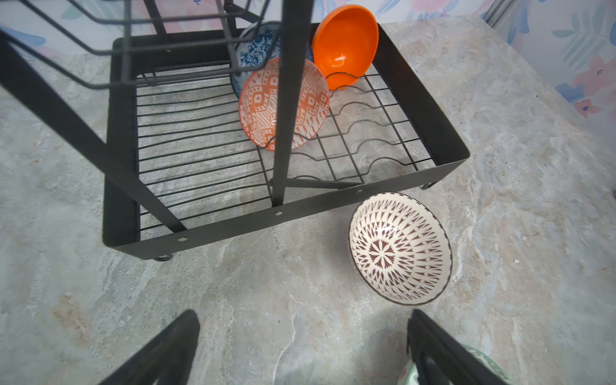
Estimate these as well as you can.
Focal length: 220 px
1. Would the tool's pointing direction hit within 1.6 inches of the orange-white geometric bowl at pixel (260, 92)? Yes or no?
no
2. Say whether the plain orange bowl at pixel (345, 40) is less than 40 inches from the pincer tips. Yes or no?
yes
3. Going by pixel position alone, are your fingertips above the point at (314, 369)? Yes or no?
Yes.
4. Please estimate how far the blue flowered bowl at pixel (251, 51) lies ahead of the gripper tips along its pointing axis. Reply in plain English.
I'd say 11.7 inches.
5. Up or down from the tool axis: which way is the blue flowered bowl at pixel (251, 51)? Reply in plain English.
The gripper should go up.
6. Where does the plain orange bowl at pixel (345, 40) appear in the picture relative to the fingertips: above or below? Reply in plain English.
The plain orange bowl at pixel (345, 40) appears above the fingertips in the picture.
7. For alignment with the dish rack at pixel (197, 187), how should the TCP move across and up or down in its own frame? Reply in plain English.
Move the gripper 5.3 inches to the left and 1.1 inches down.
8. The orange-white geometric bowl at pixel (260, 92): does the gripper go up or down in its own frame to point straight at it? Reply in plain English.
Shift up.
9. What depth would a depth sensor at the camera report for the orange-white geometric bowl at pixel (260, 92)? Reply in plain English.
11.3 inches from the camera.
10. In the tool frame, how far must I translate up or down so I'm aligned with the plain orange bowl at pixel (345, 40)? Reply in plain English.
It's 5.6 inches up in the gripper's frame.
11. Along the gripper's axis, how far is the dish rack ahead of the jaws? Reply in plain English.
The dish rack: 7.7 inches.
